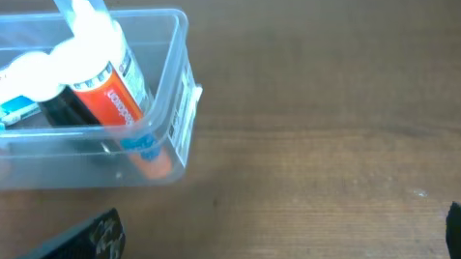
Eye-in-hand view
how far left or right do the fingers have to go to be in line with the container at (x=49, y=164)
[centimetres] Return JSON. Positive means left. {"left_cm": 17.2}
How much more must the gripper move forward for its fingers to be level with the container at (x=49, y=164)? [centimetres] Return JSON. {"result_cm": 12.8}
